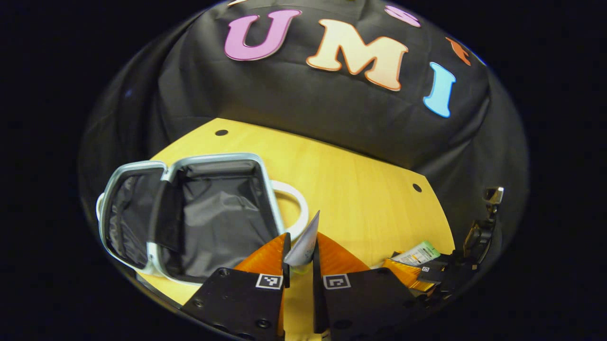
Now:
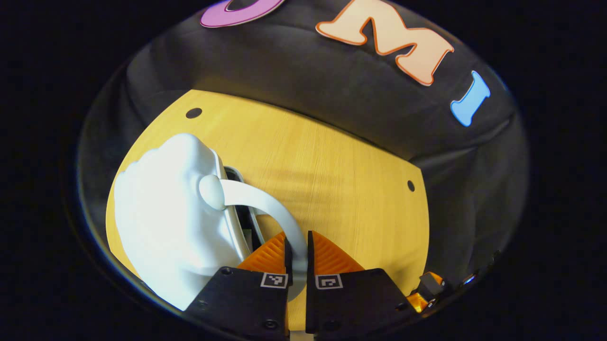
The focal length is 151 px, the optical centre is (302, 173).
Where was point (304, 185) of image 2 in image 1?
[310, 184]
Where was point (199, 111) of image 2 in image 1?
[224, 132]
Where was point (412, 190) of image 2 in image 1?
[419, 191]
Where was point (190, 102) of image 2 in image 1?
[216, 126]
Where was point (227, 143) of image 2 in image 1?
hidden
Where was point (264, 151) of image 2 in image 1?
[276, 159]
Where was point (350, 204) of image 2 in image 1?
[356, 201]
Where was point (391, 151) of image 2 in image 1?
[391, 162]
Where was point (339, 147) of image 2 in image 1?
[341, 159]
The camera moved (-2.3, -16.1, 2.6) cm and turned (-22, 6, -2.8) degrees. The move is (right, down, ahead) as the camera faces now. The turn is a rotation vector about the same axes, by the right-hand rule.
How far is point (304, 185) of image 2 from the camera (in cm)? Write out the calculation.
Match in image 1: (310, 184)
Lens distortion: small
Corrected for the turn = (310, 184) rotated by (22, -6, 2.8) degrees = (295, 124)
Parallax in y = 124 - 185 = -61 px
Pixels from centre = 124 - 173 = -49 px
Depth = (focal length × move down - pixels from centre × move ahead) / parallax = (151 × (-16.1) - (-49) × 2.6) / (-61) = (-2431.1 - (-127.4)) / (-61) = -2303.7 / (-61) = 37.8 cm
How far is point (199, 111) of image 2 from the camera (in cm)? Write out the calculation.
Match in image 1: (224, 132)
Lens distortion: too large to triangulate
Estimated depth ≈ 36.7 cm
